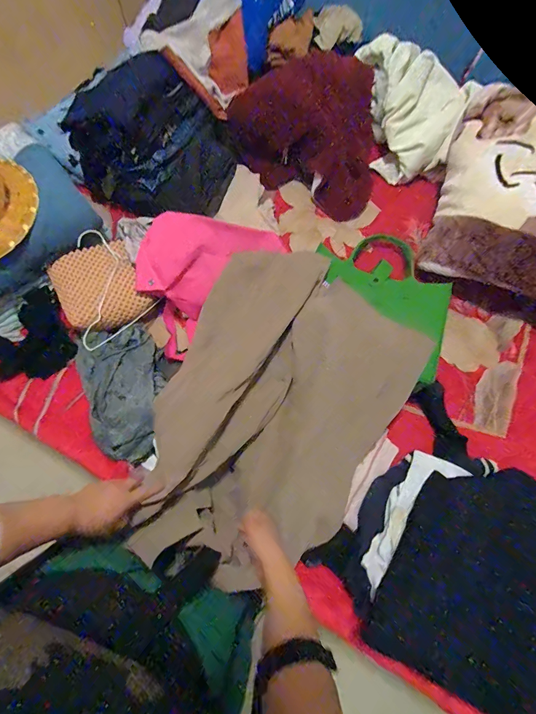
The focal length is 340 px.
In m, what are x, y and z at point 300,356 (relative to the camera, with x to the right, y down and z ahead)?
(0.065, -0.001, 0.688)

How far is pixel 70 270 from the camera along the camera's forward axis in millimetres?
789

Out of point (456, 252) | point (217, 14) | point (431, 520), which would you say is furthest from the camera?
point (217, 14)

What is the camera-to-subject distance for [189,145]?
2.913ft

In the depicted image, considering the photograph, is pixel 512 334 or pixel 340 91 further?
pixel 340 91

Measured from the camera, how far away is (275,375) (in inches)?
26.94

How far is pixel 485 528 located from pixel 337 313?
0.44 metres

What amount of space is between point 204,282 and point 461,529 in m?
0.71

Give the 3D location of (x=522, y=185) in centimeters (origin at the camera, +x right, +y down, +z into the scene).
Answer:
(53.7, -36.3, 72.8)

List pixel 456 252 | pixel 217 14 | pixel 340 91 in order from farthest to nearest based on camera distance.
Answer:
pixel 340 91 > pixel 217 14 > pixel 456 252

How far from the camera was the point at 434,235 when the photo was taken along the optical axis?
2.712 ft

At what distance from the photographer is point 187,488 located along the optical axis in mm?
600

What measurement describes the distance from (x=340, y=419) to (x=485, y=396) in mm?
378

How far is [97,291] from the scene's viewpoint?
0.79 metres

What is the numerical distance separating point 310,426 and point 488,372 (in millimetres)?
463

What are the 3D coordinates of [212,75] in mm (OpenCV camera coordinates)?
(-144, -728, 890)

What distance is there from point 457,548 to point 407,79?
1.13 metres

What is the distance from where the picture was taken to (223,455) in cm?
63.1

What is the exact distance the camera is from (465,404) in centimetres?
79.2

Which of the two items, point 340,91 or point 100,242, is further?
point 340,91

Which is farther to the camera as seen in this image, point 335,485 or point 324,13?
point 324,13

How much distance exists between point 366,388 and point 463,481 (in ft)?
0.78

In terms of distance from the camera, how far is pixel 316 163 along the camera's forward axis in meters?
0.97
